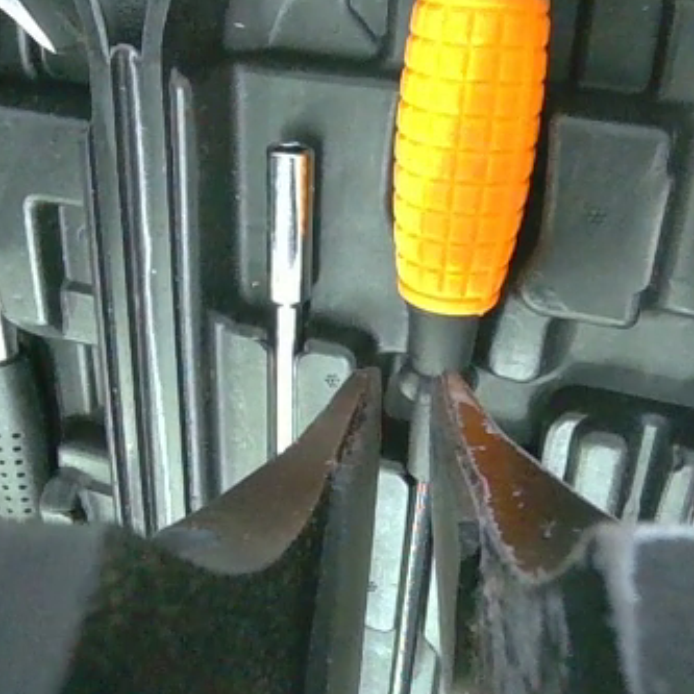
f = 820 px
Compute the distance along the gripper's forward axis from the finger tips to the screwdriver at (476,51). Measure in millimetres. 36 mm
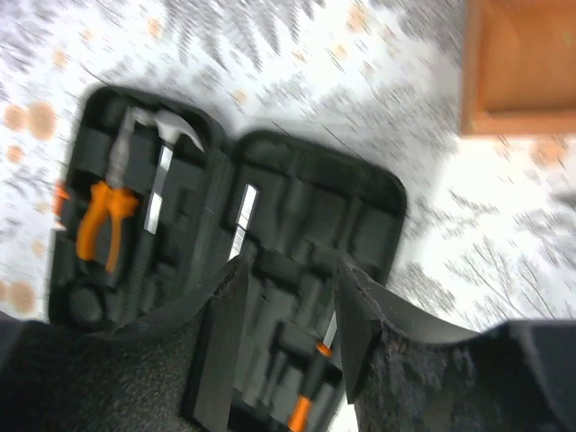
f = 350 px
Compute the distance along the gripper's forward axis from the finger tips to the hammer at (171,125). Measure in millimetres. 164 mm
